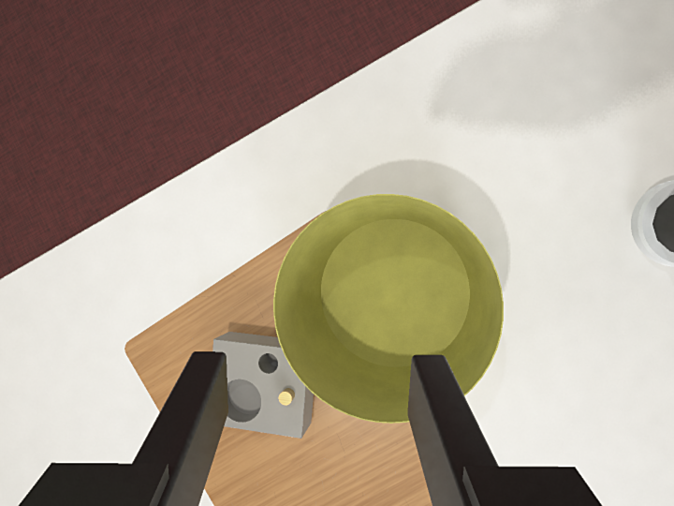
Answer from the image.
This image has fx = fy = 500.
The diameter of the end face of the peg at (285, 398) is 1.5cm.
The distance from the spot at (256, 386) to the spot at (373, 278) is 17.8cm.
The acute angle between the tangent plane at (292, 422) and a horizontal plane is 0 degrees.
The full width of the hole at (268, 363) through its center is 2.3cm.
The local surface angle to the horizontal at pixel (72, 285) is 0 degrees.
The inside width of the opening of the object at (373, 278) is 19.9cm.
